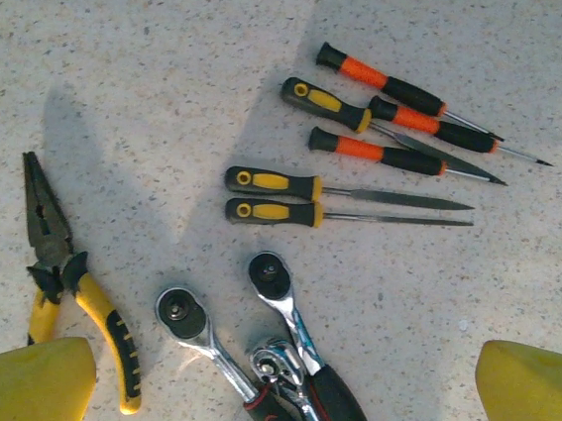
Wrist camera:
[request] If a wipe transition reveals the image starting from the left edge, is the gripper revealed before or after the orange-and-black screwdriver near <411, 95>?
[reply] Before
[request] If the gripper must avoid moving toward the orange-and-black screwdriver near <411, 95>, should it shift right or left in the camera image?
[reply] Left
